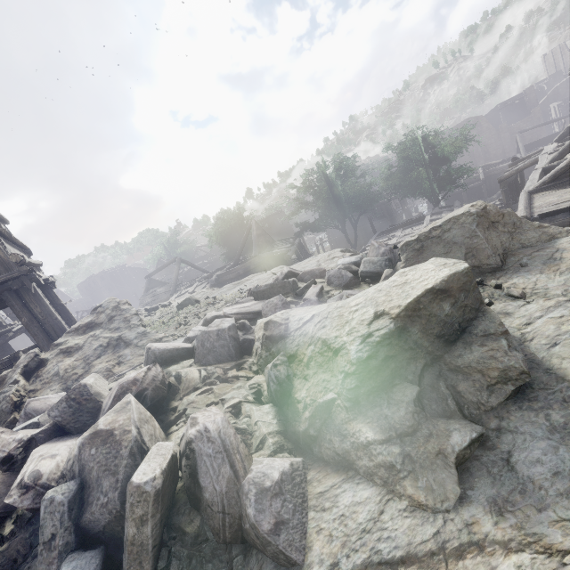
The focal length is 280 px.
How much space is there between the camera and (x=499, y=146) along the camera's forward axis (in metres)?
58.4

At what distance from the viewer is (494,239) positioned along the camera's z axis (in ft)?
9.64

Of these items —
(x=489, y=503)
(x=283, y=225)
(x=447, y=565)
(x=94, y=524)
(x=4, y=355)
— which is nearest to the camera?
(x=447, y=565)

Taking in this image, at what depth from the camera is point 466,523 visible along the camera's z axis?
1.08 metres

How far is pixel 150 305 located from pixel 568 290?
2998 centimetres

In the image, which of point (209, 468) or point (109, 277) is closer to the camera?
point (209, 468)

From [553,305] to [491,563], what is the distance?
1817 millimetres

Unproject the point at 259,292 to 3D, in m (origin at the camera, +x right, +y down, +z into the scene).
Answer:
(-0.40, 0.12, 4.48)

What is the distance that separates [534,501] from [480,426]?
1.05 feet

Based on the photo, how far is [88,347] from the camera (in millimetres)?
4805

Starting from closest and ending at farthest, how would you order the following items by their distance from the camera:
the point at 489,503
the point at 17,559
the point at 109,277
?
the point at 489,503 < the point at 17,559 < the point at 109,277

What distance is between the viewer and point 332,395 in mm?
1725

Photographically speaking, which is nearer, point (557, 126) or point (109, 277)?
point (109, 277)

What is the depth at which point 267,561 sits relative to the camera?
50.2 inches

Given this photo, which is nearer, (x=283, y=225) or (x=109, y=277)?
(x=283, y=225)

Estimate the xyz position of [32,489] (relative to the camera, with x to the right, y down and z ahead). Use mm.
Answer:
(-1486, 1203, 1678)

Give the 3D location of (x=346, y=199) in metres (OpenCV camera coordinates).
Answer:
(7.64, -10.60, 35.16)

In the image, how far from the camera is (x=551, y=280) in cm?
229

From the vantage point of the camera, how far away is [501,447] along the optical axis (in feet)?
4.18

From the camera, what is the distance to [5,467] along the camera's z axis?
6.94 ft

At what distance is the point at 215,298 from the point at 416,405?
8.42m

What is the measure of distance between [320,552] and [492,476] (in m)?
0.79

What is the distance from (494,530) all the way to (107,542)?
1802mm
